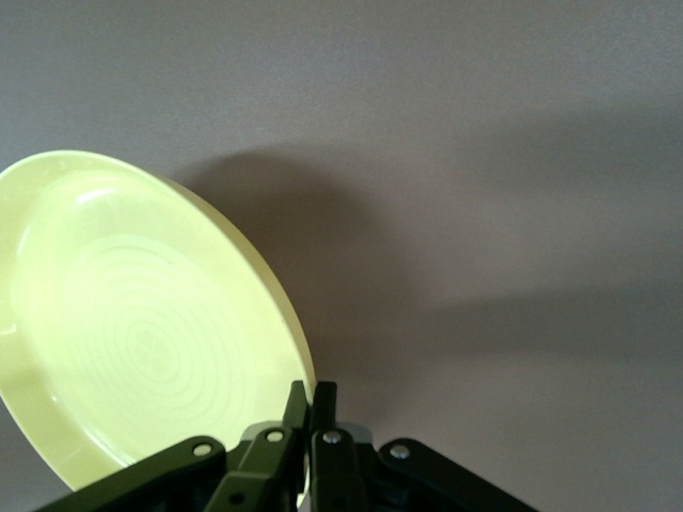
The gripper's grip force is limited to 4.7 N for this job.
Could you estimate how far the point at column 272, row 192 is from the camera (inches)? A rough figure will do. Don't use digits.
nine inches
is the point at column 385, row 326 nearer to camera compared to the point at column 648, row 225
no
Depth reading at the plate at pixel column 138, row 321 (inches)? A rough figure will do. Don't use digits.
seven inches
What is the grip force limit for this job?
The grip force limit is 4.7 N.
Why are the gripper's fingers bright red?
The gripper's fingers are black, not red.
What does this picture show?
A black gripper is at the edge of a tilted, pale yellow plate against a plain grey surface.
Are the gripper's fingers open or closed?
Closed or nearly closed
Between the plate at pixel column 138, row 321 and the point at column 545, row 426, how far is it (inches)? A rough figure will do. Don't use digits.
nine inches
